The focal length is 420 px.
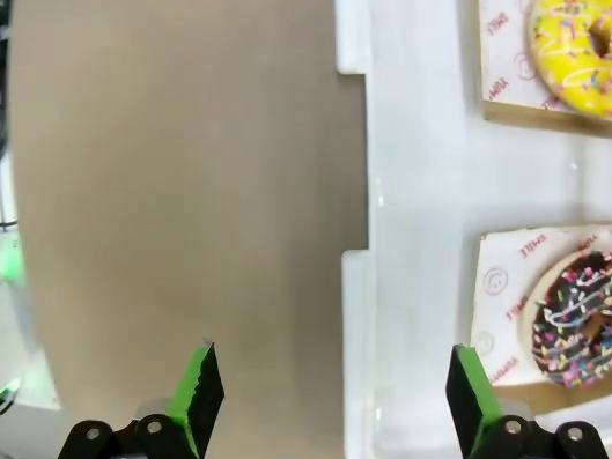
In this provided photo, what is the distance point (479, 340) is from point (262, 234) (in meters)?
0.163

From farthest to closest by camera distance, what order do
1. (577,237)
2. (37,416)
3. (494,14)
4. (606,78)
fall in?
1. (37,416)
2. (577,237)
3. (494,14)
4. (606,78)

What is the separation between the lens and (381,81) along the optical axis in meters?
0.234

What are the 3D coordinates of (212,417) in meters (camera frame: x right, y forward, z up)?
(-0.030, 0.121, -0.059)

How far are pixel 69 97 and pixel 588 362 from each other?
0.394 meters

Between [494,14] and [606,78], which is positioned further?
[494,14]

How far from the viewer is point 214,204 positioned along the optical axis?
0.856 ft

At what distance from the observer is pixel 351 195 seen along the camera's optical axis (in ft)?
0.841

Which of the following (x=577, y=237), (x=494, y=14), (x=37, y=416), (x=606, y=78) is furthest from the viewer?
(x=37, y=416)

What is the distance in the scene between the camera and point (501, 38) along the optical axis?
0.733 feet

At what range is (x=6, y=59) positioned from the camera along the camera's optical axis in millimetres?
364

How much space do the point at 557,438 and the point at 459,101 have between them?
204 mm

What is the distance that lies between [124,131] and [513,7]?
0.866 feet

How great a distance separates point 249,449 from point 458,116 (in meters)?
0.285

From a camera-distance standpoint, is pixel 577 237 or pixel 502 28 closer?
pixel 502 28

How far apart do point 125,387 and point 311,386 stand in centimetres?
14.6

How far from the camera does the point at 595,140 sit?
0.761 feet

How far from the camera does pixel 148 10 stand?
0.238 metres

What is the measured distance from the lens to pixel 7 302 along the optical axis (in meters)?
0.416

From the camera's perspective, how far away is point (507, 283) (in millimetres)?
255

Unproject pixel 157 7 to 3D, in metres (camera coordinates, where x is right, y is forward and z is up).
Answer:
(-0.097, 0.237, 0.146)

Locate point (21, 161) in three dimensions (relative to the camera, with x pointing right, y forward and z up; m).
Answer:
(-0.212, 0.260, 0.052)

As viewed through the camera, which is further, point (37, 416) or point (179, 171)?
point (37, 416)
